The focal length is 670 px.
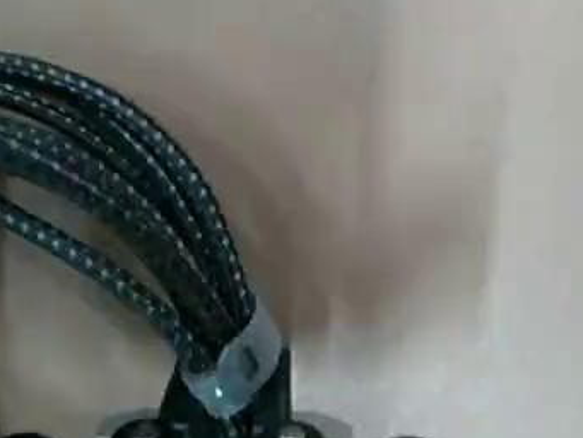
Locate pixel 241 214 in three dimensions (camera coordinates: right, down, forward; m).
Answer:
(-0.011, -0.001, 0.149)

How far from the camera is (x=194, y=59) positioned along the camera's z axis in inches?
5.56

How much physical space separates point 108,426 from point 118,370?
0.045 feet

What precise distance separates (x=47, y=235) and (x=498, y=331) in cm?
10.1

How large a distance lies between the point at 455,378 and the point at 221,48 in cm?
9.1

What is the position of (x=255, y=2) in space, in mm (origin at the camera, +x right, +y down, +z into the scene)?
(-8, -46, 138)

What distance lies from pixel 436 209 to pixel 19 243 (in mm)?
96

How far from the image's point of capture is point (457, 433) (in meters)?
0.158

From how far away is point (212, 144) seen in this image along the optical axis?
0.477 feet

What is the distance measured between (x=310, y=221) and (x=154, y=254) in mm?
36

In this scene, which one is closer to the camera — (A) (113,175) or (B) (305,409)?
(A) (113,175)

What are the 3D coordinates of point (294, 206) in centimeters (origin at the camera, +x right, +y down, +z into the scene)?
(0.1, -0.3, 14.7)

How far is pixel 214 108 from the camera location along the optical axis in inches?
5.65

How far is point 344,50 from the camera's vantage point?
13.9cm

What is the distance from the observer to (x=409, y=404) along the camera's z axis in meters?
0.157

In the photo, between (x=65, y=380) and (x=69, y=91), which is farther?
(x=65, y=380)

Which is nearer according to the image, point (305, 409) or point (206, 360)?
point (206, 360)

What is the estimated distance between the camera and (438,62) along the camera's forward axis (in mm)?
139

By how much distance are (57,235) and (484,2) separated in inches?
4.04

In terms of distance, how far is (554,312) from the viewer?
150mm

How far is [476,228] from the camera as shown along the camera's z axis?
0.481ft
